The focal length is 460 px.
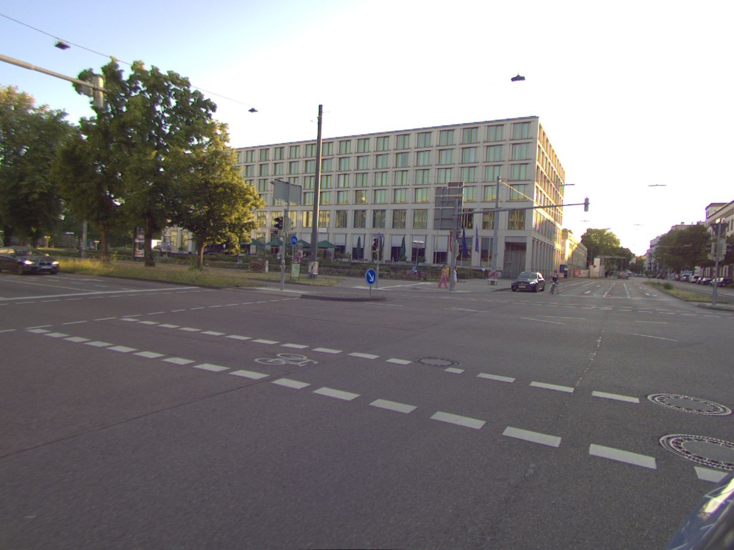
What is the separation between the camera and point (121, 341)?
7.78 meters

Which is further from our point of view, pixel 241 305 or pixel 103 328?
pixel 241 305

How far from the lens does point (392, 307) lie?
1473 centimetres

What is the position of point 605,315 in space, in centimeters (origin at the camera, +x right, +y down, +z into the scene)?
(784, 126, 1521)

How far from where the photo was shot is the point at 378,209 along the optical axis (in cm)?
7791

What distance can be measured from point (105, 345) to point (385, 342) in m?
4.78

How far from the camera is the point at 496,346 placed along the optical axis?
8.49 metres

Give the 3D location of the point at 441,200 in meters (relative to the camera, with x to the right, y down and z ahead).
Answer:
(5.16, -5.01, 31.94)

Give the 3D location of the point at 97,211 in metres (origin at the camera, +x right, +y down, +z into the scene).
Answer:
(-23.96, -5.41, 39.73)

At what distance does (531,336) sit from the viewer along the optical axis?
9751mm

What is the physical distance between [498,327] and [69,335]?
917cm

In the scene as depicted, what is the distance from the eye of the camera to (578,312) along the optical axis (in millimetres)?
15817

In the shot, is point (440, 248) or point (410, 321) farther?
point (440, 248)

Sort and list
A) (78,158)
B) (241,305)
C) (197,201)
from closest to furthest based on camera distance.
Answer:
1. (241,305)
2. (197,201)
3. (78,158)

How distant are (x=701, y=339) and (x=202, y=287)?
17.7m

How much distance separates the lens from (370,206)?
258ft

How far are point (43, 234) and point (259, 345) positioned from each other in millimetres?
52822

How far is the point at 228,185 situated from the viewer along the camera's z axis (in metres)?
33.2

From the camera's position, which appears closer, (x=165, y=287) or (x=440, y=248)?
(x=165, y=287)

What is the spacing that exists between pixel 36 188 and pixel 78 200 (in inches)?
360

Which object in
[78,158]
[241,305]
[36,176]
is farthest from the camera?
[36,176]

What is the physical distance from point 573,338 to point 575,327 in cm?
193

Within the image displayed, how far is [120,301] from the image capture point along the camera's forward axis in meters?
13.8
